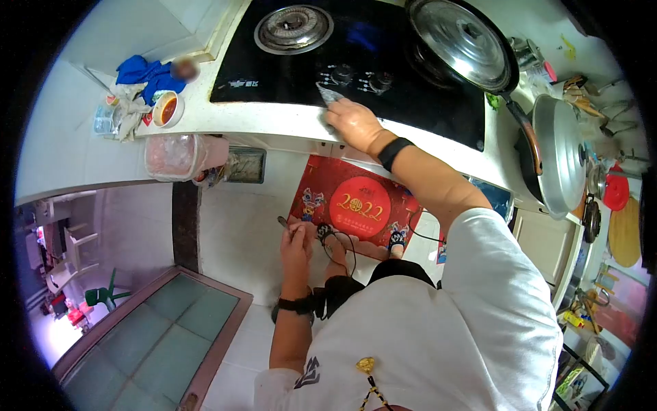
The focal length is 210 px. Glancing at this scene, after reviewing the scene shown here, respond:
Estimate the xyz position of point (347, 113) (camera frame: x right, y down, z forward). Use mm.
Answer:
(23, -205, 366)

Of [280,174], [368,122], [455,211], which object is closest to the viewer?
[455,211]

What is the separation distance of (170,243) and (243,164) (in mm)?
860

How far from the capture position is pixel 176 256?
1.266 meters

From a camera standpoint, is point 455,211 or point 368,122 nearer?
point 455,211

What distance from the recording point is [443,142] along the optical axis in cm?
45.8

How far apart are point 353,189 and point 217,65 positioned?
3.224 feet

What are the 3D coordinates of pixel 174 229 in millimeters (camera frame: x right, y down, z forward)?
(-1196, 65, 1237)

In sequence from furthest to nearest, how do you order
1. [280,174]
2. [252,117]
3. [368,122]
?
[280,174] → [252,117] → [368,122]

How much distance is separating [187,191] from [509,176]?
173.1cm

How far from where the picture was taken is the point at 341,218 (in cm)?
125.9

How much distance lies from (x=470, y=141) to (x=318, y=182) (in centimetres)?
89.6

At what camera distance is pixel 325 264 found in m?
1.250

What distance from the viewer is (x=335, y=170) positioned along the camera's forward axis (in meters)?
1.203

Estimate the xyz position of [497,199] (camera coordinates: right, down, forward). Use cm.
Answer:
(61.8, -7.9, 62.7)

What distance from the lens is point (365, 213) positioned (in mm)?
1279

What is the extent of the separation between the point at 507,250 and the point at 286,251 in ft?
1.429

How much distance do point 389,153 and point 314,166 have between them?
902mm

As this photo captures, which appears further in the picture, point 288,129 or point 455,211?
point 288,129

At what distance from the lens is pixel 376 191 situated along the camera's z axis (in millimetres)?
1244

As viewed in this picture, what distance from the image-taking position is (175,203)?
1.200m

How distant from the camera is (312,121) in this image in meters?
0.439

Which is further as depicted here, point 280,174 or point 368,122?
point 280,174
